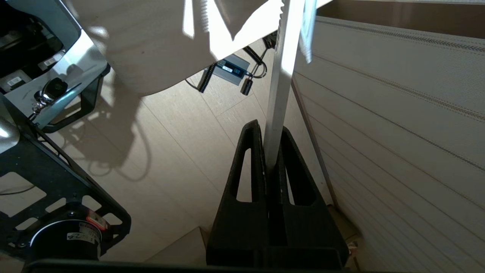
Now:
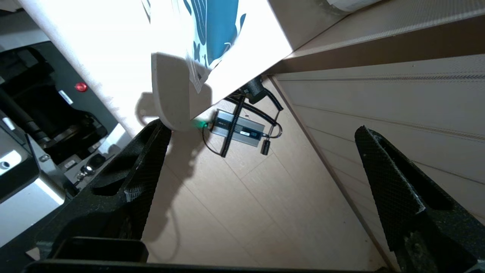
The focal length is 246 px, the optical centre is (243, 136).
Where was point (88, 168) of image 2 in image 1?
[46, 96]
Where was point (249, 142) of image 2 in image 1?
[230, 79]
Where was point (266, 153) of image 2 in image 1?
[246, 93]
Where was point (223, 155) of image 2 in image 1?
[201, 90]
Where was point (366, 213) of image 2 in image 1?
[330, 161]
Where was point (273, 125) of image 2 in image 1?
[258, 63]
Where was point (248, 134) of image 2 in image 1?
[231, 70]
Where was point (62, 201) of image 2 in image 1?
[15, 141]
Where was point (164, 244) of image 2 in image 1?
[131, 174]
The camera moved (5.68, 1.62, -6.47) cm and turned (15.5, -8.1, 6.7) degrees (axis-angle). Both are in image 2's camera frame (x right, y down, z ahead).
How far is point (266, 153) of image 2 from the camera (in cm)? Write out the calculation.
Same point in image 1: (246, 93)
Lens distortion: small
With the camera's turn undone = (246, 93) rotated by (-15.5, 8.1, -6.7) degrees = (280, 158)
Parallax in x = 280 - 266 = 14 px
Pixels from centre = 280 - 243 = 37 px
Depth = (focal length * move right - pixels from centre * move ahead) / parallax = (246 * 5.68 - 37 * (-6.47)) / 14 = (1397.28 - (-239.39)) / 14 = 1636.67 / 14 = 116.9 cm
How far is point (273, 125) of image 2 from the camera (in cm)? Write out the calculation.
Same point in image 1: (258, 63)
Lens distortion: small
With the camera's turn undone = (258, 63) rotated by (-15.5, 8.1, -6.7) degrees = (288, 128)
Parallax in x = 288 - 273 = 15 px
Pixels from centre = 288 - 243 = 45 px
Depth = (focal length * move right - pixels from centre * move ahead) / parallax = (246 * 5.68 - 45 * (-6.47)) / 15 = (1397.28 - (-291.15)) / 15 = 1688.43 / 15 = 112.6 cm
